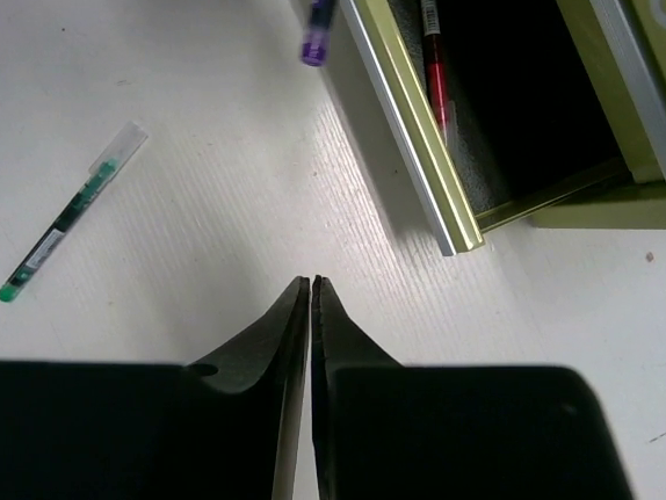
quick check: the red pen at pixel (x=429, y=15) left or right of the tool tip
right
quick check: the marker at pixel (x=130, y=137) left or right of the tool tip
left
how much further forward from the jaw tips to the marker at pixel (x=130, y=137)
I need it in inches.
About 6.0 inches, forward only.
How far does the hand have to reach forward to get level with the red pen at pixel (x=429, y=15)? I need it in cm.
Approx. 19.2 centimetres.
